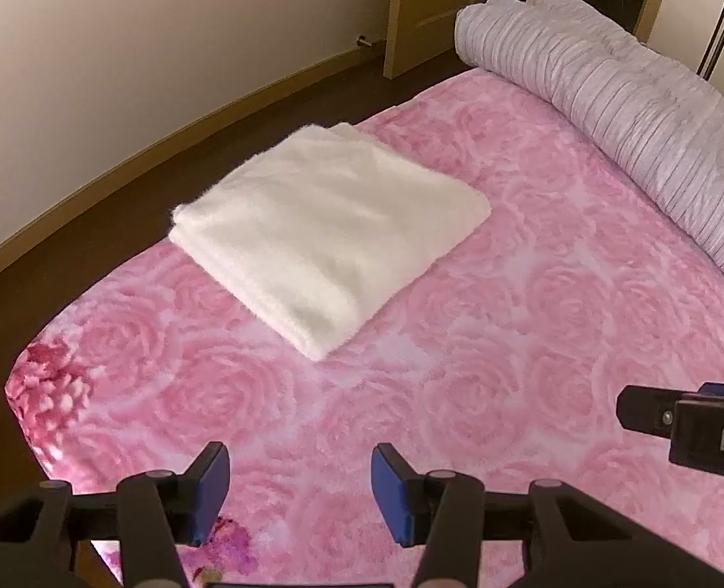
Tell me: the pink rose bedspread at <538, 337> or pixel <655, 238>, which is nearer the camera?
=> pink rose bedspread at <538, 337>
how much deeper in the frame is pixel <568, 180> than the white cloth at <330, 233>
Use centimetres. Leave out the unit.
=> 21.0
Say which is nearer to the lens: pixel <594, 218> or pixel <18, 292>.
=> pixel <594, 218>
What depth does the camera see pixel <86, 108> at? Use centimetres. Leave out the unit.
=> 105.3
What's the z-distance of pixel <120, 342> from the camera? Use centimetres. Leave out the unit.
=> 44.0
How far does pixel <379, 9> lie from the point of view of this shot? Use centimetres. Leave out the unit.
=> 172.2
